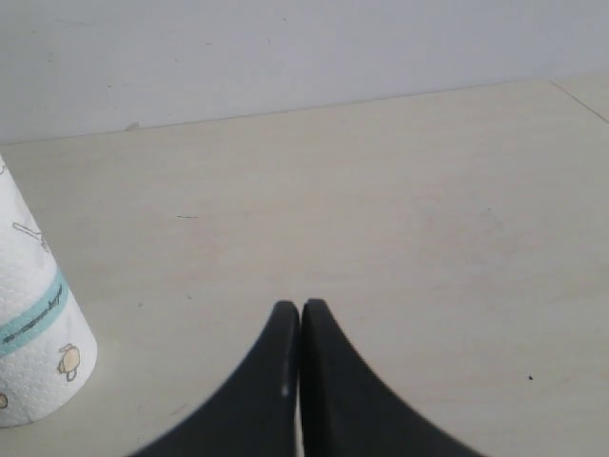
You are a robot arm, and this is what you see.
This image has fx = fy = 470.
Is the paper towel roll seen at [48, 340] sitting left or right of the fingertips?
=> Left!
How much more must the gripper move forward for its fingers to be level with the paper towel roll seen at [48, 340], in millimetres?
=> The paper towel roll seen at [48, 340] is 148 mm ahead.
